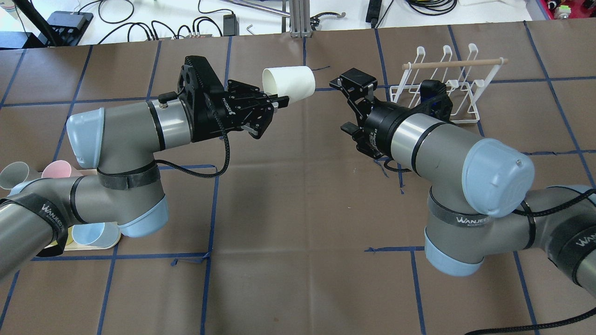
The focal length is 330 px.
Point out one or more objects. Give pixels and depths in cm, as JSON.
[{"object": "black power adapter", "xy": [231, 24], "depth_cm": 120.8}, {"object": "aluminium frame post", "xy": [300, 10], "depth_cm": 97.0}]
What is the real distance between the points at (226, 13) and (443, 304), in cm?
118.8
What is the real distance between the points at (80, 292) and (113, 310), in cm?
10.0
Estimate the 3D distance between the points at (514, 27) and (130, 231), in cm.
121.6
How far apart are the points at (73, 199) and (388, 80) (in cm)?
84.6
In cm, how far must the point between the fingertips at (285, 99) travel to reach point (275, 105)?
4.3
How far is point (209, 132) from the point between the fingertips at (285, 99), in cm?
16.3
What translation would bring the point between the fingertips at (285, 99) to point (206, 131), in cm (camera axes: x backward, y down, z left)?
9.5, 6.8, 11.8
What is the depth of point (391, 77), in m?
0.987
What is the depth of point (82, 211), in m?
0.475
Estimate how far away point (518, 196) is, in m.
0.349
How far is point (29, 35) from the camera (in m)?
1.196
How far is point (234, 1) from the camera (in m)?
1.240
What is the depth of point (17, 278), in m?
0.800
